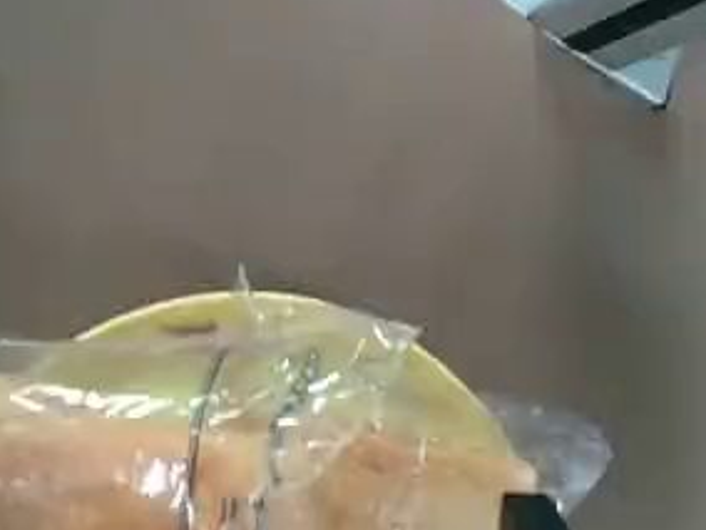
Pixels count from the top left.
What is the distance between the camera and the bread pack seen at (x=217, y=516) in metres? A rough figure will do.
0.18
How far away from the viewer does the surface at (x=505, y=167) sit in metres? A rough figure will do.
0.32
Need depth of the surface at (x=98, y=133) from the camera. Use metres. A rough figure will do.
0.27
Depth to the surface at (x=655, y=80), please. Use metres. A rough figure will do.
0.34
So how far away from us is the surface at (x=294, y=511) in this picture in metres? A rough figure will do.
0.19
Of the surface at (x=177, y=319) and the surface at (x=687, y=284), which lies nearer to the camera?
surface at (x=177, y=319)
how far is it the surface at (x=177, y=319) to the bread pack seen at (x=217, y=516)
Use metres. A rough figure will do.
0.07
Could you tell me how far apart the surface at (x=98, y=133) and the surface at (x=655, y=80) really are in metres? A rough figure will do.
0.19
